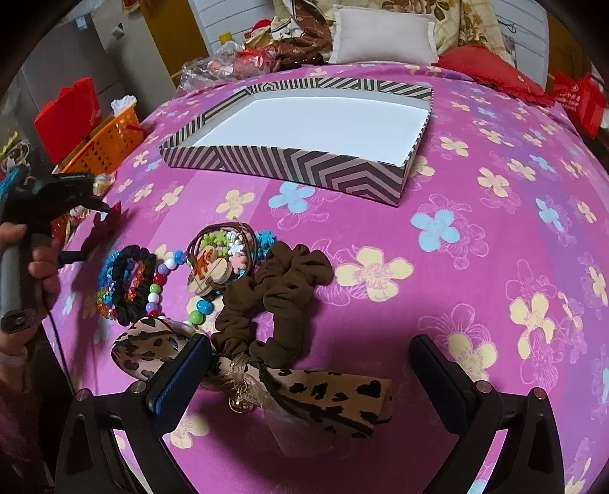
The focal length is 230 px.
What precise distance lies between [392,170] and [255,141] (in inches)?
7.66

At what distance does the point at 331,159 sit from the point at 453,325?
13.3 cm

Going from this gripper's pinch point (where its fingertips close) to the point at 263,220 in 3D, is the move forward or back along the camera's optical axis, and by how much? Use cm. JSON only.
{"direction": "forward", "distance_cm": 4.8}

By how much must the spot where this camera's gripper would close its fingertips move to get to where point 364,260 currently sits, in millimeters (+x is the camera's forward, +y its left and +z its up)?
(14, -35, 43)

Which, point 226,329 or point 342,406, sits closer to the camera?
point 342,406

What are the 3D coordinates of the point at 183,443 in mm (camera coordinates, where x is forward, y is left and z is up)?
(100, 76, -107)

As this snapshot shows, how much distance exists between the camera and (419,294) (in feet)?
0.41

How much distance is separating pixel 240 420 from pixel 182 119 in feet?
2.12

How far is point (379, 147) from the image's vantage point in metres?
0.20

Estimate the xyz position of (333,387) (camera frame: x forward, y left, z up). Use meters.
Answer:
(0.082, -0.010, -0.045)

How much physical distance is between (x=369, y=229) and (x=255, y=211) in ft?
0.30

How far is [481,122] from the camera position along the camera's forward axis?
0.22 meters

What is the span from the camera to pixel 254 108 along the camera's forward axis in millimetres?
332

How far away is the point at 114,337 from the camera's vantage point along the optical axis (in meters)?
0.15

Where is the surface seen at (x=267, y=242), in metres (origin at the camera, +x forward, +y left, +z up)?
(0.151, 0.026, 0.018)

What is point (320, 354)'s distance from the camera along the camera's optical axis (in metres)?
0.12

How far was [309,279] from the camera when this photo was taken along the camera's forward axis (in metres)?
0.13

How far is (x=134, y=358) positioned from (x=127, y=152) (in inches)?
24.80

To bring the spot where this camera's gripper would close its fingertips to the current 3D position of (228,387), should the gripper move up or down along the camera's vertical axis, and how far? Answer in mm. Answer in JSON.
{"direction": "down", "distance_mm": 25}

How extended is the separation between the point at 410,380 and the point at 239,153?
0.707ft

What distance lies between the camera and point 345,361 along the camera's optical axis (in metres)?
0.11

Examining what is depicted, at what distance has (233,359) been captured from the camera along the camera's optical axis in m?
0.11

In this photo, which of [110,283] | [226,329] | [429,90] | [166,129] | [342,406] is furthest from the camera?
[166,129]

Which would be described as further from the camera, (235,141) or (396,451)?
(235,141)

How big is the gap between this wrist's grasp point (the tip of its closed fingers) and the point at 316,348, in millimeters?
11

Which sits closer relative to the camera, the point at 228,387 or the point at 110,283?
the point at 228,387

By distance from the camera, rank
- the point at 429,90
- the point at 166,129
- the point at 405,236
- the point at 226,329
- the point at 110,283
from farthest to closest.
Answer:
the point at 166,129 → the point at 429,90 → the point at 110,283 → the point at 405,236 → the point at 226,329
